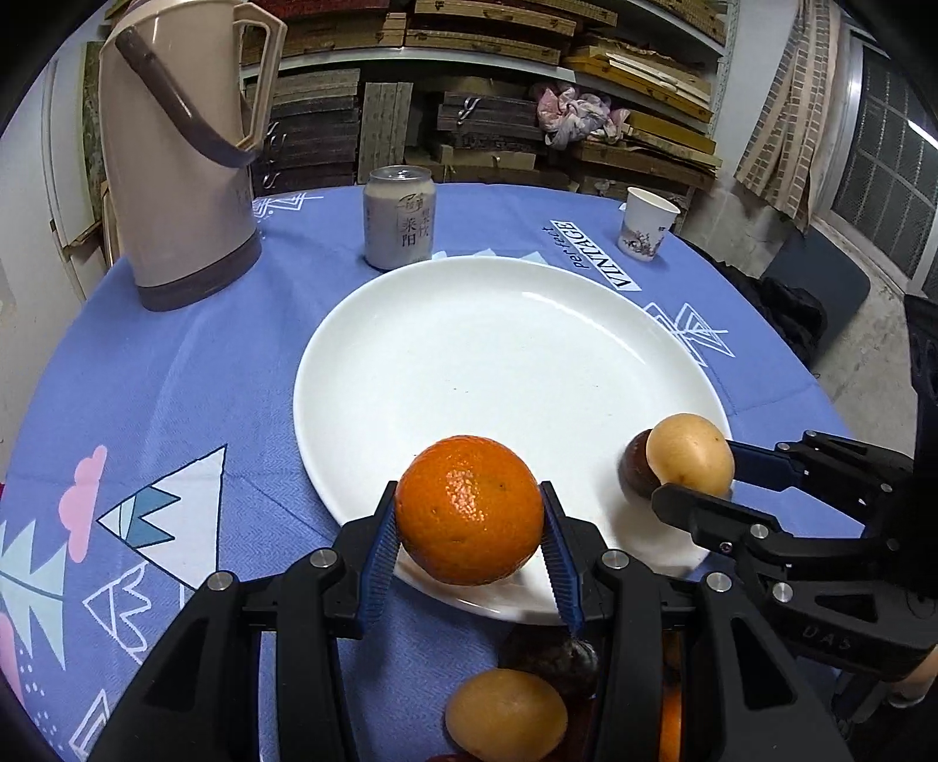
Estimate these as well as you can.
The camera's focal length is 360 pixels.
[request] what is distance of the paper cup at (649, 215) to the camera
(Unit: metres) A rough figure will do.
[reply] 0.36 m
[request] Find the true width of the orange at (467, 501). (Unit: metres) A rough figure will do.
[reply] 0.04 m
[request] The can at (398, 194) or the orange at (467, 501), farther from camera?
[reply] the can
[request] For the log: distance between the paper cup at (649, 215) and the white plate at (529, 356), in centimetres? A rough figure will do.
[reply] 29 cm
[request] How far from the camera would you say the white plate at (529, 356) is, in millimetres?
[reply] 245 mm
